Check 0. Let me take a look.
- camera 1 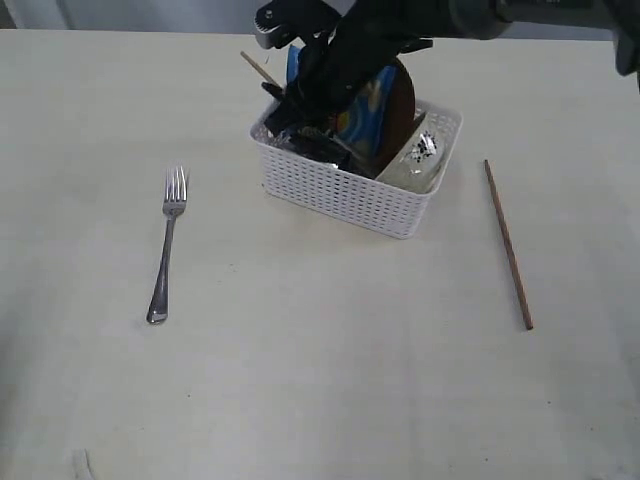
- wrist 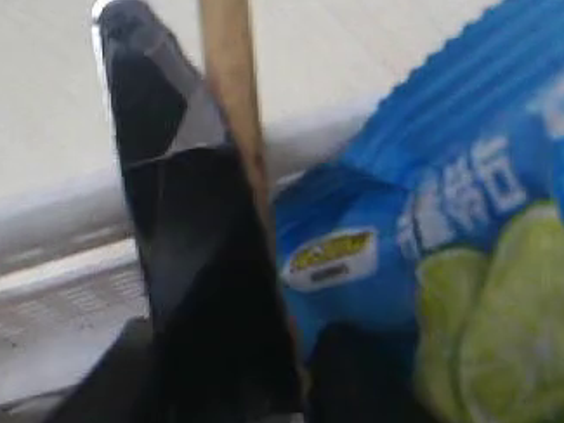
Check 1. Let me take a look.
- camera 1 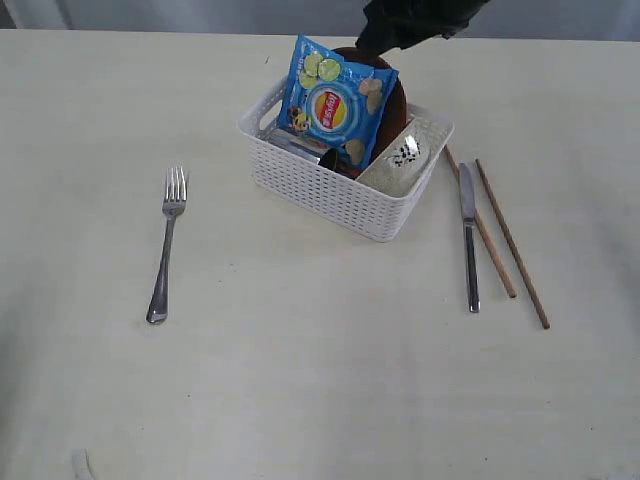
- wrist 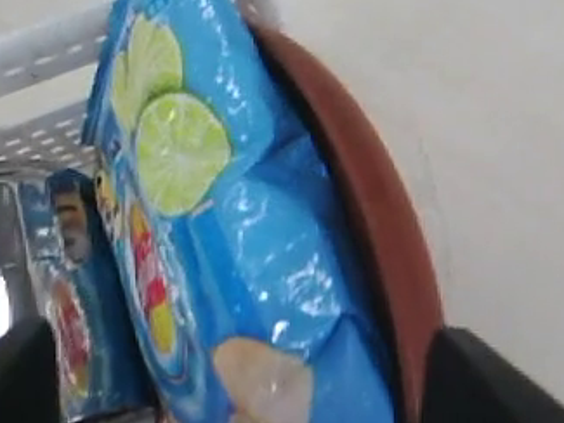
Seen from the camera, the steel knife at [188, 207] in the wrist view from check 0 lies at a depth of 10.5 cm.
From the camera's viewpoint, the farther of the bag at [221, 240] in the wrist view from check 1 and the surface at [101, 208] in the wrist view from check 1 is the surface at [101, 208] in the wrist view from check 1.
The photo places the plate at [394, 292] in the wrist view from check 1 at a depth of 16.4 cm.
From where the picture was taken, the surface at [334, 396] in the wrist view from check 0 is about 10.1 cm away.
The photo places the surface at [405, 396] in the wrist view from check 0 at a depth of 9.7 cm.
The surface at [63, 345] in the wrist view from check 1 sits 24.2 cm from the camera.
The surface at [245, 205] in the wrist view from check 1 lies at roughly 17.2 cm from the camera.
